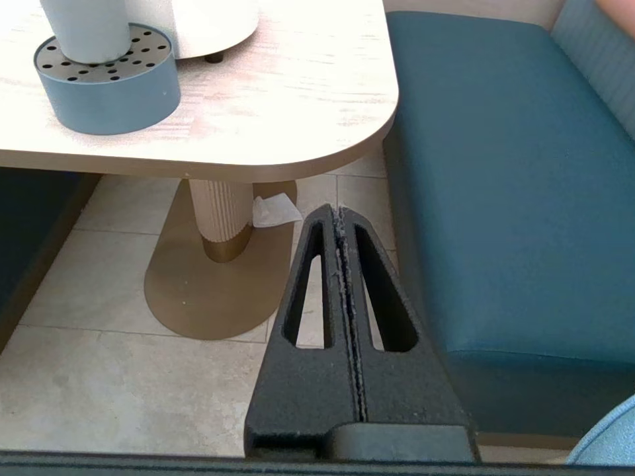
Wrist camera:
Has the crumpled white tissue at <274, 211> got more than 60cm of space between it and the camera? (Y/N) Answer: Y
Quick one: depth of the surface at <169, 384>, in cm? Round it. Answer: 95
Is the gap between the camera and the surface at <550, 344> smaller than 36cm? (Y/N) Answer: N
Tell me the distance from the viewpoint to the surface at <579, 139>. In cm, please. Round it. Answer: 90
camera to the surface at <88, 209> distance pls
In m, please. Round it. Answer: 1.28
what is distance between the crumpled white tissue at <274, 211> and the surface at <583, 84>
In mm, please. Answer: 871
